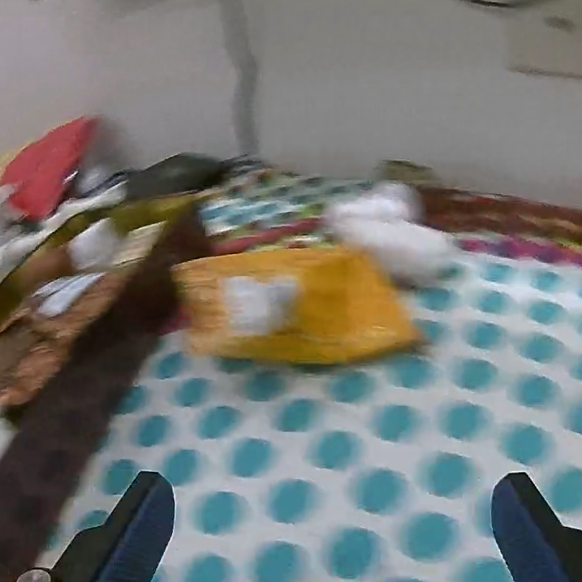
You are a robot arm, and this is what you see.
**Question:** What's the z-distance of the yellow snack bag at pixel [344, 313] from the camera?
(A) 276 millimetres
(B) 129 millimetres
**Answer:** A

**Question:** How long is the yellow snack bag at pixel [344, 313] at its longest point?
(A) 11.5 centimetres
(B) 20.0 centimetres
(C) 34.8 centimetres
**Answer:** A

